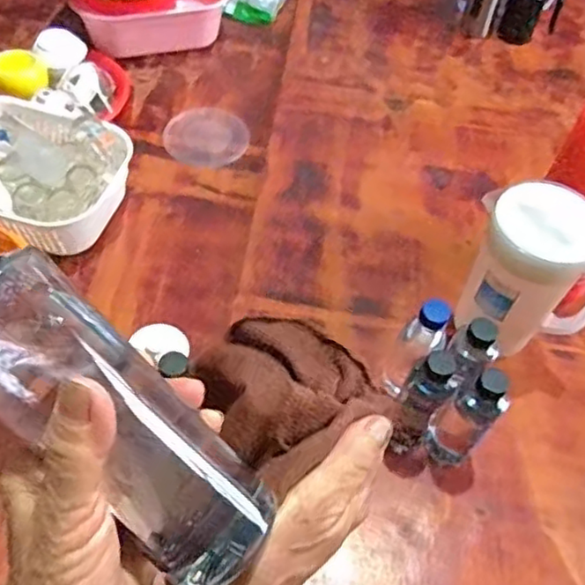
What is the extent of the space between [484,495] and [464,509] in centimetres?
3.1

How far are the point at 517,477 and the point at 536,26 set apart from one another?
0.981 m

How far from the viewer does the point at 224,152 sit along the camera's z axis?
1127 millimetres

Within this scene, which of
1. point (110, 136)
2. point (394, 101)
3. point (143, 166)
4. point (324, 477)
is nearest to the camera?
point (324, 477)

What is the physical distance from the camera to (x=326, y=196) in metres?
1.056

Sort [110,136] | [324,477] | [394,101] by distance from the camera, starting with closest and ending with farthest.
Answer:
[324,477], [110,136], [394,101]

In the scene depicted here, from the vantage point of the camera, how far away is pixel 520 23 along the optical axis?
4.379 feet

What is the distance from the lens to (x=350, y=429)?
12.24 inches

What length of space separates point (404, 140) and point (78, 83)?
57.1 cm

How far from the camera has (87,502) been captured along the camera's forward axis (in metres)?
0.234

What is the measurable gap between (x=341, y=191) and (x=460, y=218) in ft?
0.636

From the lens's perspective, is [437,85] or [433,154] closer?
[433,154]

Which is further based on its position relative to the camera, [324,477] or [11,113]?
[11,113]

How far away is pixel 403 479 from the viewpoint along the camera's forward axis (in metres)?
0.791

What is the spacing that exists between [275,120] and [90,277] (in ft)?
1.434

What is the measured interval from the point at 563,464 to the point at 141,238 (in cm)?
66.6

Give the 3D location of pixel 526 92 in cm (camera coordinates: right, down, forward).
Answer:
(45.1, -38.7, 126.4)

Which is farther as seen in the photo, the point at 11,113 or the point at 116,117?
the point at 116,117

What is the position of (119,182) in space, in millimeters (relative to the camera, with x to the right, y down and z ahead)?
(-256, -162, 974)

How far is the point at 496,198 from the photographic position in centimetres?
77.2

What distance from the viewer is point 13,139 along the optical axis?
3.120 ft

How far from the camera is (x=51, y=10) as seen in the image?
134.3 cm

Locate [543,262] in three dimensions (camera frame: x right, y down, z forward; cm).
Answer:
(28.0, -3.3, 73.5)
